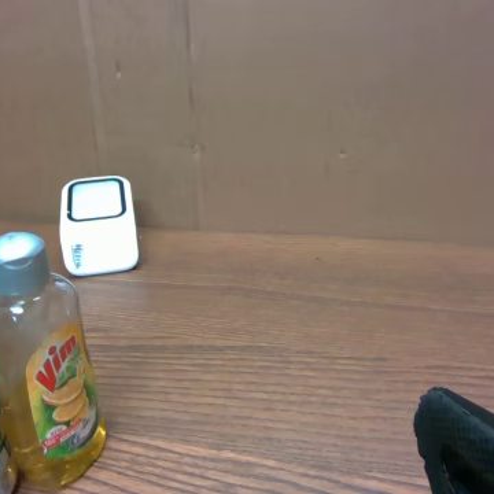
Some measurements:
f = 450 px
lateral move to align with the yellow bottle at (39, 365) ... Left: 0.09 meters
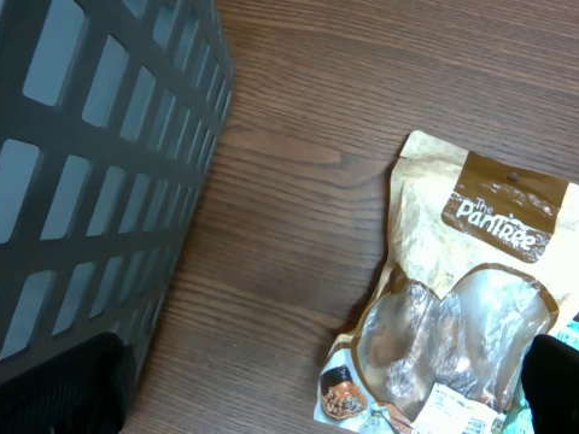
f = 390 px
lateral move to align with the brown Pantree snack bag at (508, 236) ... Right: 0.13 meters
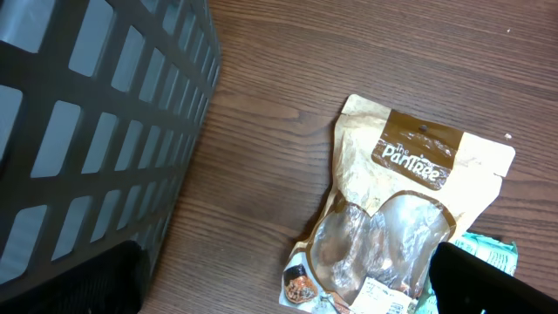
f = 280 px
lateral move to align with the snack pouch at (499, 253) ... Right: 0.21 meters
